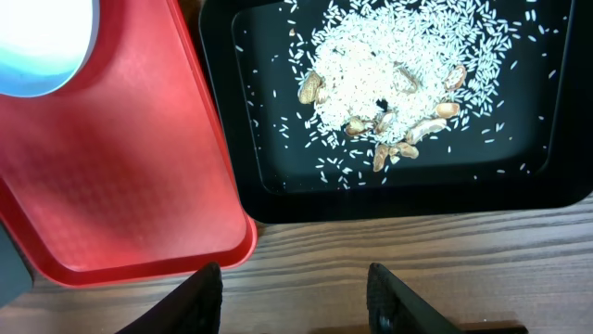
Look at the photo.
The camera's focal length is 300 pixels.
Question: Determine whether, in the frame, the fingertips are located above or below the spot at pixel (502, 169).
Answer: below

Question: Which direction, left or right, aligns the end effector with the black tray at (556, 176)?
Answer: right

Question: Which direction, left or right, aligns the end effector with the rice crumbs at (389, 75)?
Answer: right

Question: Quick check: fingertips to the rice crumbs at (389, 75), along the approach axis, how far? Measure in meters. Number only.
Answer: 0.171

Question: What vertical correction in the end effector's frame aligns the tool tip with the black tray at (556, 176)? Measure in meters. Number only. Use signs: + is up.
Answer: -0.037

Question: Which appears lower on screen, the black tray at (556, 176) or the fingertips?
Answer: the fingertips

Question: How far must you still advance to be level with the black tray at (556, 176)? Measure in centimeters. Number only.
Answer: 14.7

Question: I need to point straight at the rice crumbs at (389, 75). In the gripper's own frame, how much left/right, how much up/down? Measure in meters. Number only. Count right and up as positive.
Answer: [0.074, 0.038]

